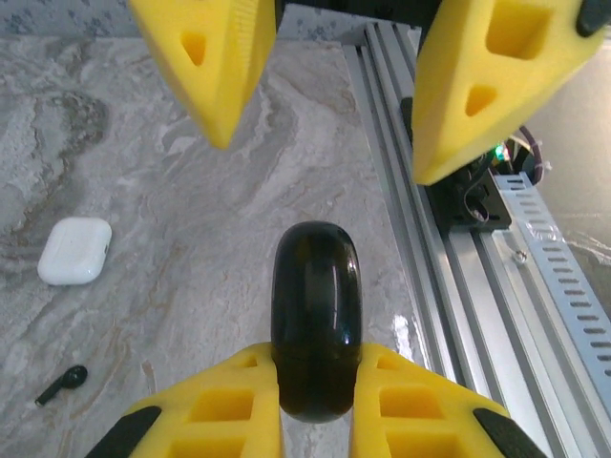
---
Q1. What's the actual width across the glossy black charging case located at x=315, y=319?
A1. 18 millimeters

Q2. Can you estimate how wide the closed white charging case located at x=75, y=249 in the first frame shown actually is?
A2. 45 millimeters

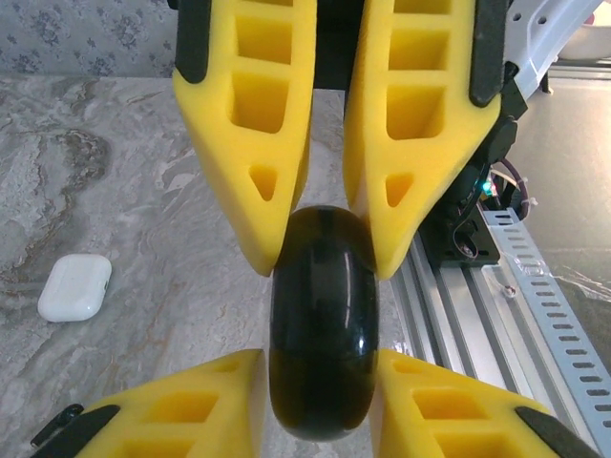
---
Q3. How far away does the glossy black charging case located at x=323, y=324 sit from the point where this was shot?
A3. 62 millimeters

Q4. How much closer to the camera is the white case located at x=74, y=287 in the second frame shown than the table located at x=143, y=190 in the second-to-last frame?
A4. 58 millimeters

